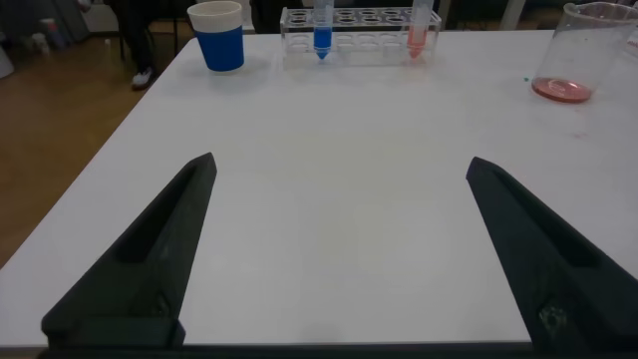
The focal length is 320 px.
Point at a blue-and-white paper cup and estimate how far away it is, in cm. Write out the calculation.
Pixel: (220, 35)
Endpoints: (196, 37), (241, 35)
Span in pixels = √((241 − 196)² + (37 − 35)²) = 45 px
Real span ≈ 6.4 cm
Depth = focal length × real span ÷ span in pixels = 320 × 6.4 ÷ 45 = 45.5 cm
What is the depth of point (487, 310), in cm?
22.6
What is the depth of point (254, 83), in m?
0.480
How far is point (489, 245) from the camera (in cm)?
26.4
